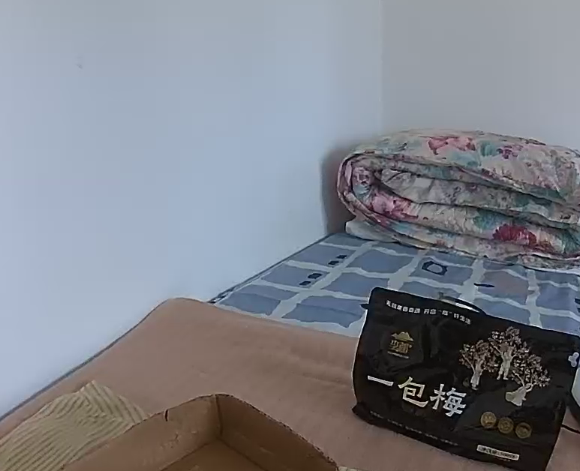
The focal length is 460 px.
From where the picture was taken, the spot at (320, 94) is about 120.7 cm away.
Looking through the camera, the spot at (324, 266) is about 107.4 cm away.
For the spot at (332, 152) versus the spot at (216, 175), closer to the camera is the spot at (216, 175).
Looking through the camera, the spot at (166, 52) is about 71.2 cm away.
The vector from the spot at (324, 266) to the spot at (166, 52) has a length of 59.9 cm.
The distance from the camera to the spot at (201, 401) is 42.5 cm.
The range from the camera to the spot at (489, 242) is 115.4 cm.
